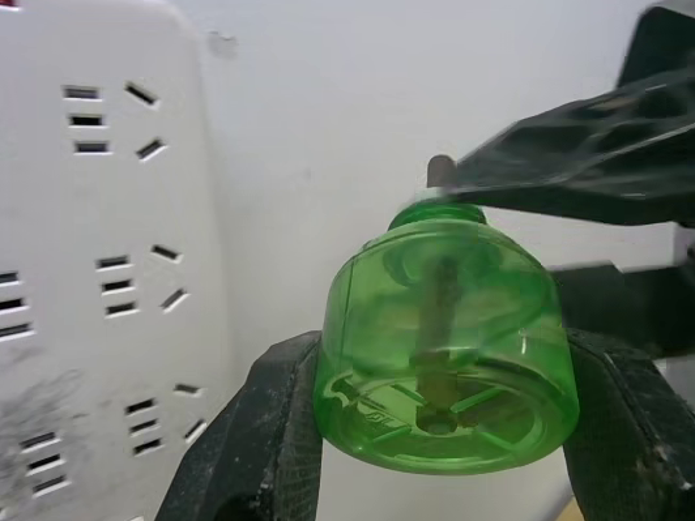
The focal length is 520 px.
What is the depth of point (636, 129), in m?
0.083
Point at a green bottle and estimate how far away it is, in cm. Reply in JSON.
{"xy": [444, 378], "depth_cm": 7.1}
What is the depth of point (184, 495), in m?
0.061
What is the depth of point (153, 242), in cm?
14.6
